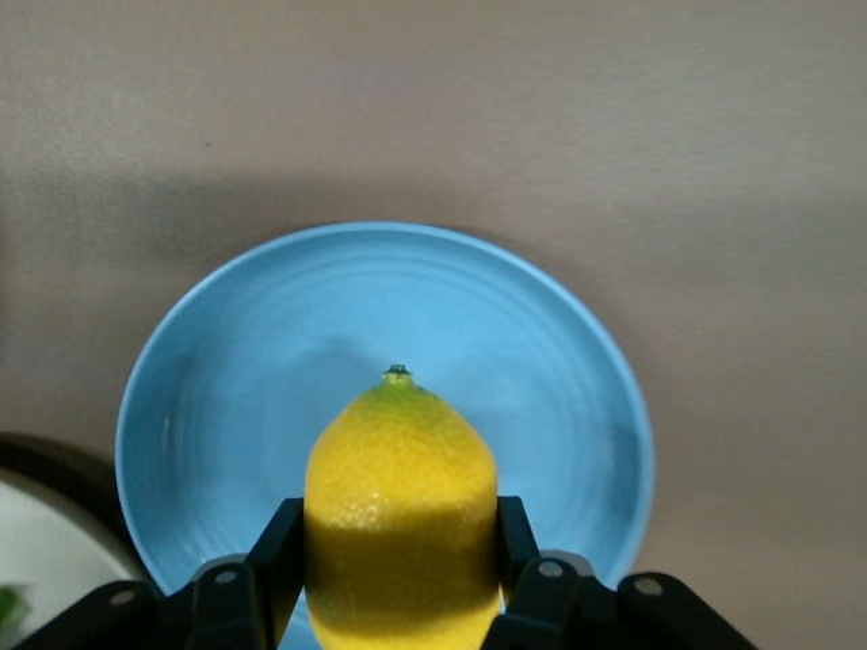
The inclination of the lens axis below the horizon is 76 degrees.
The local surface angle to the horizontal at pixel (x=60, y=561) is 7 degrees.
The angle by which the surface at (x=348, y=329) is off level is 8 degrees.
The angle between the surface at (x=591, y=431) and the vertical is 67 degrees.
